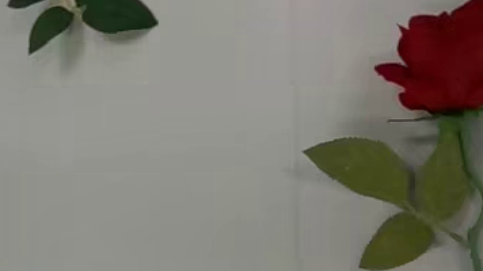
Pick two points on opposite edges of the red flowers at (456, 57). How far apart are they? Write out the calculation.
True span ≈ 5.9 cm
Opposite edges: (440, 13), (476, 108)
Apparent span = sqrt((476 - 440)^2 + (108 - 13)^2) = 102 px
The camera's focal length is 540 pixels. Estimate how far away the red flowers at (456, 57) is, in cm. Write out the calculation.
Depth = focal length * true span / apparent span = 540 * 5.9 / 102 = 31.2 cm
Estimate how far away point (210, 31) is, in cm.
44.3
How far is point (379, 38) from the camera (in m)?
0.380
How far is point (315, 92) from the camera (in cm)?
39.9
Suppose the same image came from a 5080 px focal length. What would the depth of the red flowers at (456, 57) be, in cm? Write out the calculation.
Depth = focal length * true span / apparent span = 5080 * 5.9 / 102 = 293.8 cm
